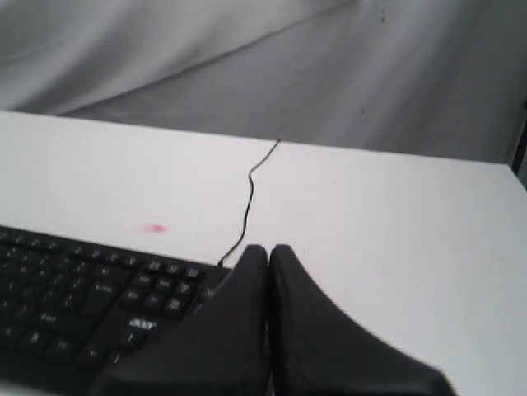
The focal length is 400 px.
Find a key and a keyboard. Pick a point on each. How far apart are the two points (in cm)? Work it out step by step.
Key: at (101, 292), depth ≈ 34.3 cm
Keyboard: at (83, 304), depth ≈ 33.2 cm
Offset across the image ≈ 1.2 cm
Depth offset = 34.3 - 33.2 = 1.1 cm
Distance = √(offset across the image² + depth offset²) = √(1.2² + 1.1²) = 1.6 cm
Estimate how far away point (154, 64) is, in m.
1.20
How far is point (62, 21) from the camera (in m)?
1.16
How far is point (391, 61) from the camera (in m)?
1.13
